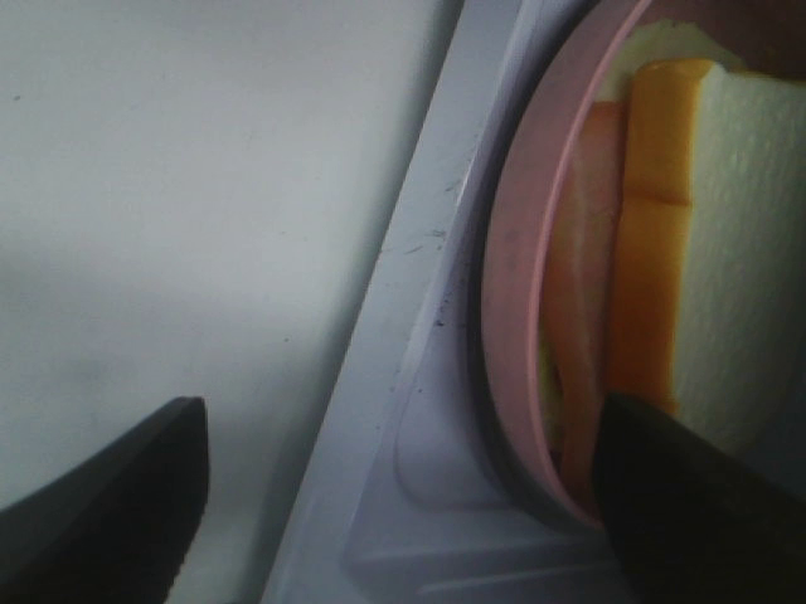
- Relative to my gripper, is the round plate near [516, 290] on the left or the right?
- right
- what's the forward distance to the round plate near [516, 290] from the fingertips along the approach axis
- 5.8 cm
